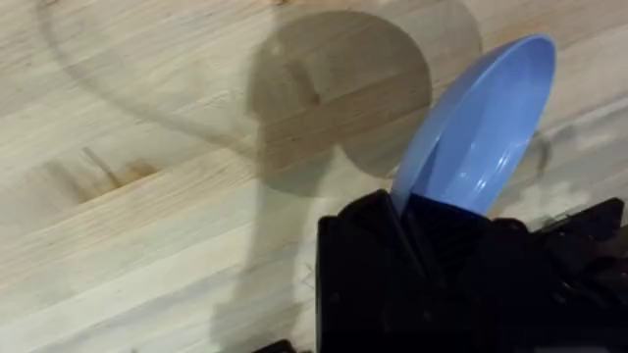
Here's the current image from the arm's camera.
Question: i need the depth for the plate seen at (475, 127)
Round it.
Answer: 0.21 metres

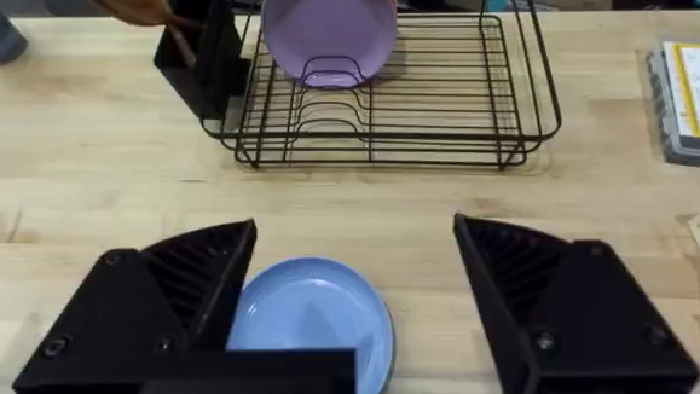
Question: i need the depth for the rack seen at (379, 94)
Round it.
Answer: 0.63 metres

